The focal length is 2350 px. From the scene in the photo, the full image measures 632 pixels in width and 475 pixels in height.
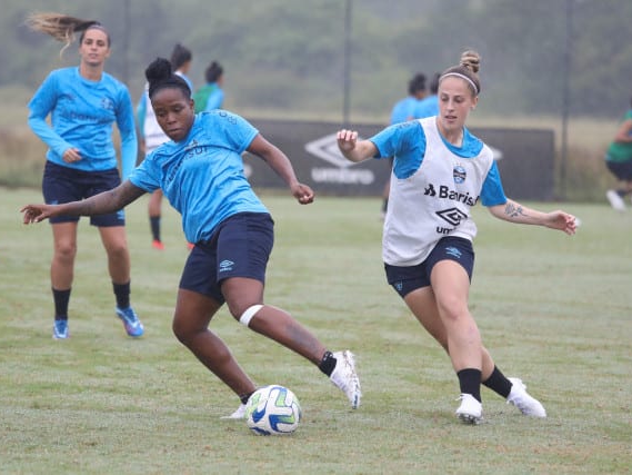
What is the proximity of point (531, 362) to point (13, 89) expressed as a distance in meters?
48.0

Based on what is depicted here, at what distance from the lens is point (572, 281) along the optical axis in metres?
23.2

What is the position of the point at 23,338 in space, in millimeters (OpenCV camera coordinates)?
(-1985, 687, 15963)

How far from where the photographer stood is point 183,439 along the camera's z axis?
33.9 feet

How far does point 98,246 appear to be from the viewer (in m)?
27.6

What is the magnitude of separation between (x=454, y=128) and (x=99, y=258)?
14.3m

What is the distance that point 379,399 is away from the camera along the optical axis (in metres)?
12.5

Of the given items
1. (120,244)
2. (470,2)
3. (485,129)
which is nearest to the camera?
(120,244)

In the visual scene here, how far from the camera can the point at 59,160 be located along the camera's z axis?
15.9 m

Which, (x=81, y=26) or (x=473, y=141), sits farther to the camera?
(x=81, y=26)

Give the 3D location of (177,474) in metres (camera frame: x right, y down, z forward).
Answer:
(-0.54, 0.91, 9.08)

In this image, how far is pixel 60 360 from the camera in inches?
570

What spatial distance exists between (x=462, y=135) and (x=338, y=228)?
71.9 ft

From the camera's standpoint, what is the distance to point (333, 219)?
36345mm

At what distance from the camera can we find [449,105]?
1132 cm

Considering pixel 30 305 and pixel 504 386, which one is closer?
pixel 504 386

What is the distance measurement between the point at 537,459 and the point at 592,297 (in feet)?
37.7

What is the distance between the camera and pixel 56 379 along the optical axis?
43.4 feet

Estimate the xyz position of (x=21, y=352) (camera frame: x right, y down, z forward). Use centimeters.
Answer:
(-188, 73, 1498)

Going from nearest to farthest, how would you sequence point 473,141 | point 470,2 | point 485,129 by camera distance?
1. point 473,141
2. point 485,129
3. point 470,2

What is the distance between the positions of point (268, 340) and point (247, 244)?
5574 mm

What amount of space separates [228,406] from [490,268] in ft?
43.4
